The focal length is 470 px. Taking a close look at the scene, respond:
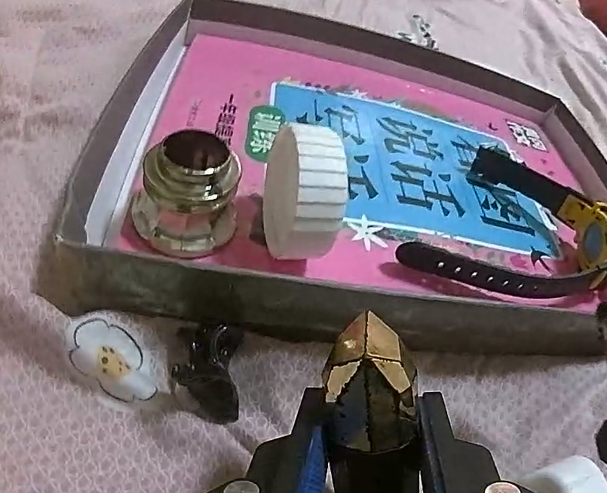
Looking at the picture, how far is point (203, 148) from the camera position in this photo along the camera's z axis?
163 mm

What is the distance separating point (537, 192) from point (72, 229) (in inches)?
9.28

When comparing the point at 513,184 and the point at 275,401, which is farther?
the point at 513,184

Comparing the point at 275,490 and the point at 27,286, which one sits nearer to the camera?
the point at 275,490

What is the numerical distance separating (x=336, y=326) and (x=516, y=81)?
0.919 ft

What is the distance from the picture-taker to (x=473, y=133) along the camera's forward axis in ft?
0.988

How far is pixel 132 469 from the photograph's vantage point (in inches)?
4.84

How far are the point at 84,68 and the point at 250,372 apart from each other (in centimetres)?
20.0

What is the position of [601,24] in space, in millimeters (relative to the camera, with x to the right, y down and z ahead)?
(664, -544, 835)

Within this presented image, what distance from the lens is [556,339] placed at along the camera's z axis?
177 millimetres

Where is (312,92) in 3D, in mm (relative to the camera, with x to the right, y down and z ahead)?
(3, -95, 276)

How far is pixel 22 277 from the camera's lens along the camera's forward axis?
0.143 metres

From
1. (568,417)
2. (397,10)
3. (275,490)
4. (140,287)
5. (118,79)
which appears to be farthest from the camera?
(397,10)

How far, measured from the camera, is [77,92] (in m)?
0.222

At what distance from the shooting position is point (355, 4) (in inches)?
16.27

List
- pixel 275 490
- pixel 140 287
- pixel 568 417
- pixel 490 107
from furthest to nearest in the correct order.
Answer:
pixel 490 107, pixel 568 417, pixel 140 287, pixel 275 490

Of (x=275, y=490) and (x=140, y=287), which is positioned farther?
(x=140, y=287)

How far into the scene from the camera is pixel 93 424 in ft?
0.417

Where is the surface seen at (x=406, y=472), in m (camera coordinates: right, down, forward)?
(0.023, 0.054, 0.100)

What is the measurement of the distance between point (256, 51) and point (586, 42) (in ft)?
2.164

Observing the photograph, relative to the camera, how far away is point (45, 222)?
0.546ft

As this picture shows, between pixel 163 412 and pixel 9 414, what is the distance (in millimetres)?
52

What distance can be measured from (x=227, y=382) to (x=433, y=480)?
0.257 feet
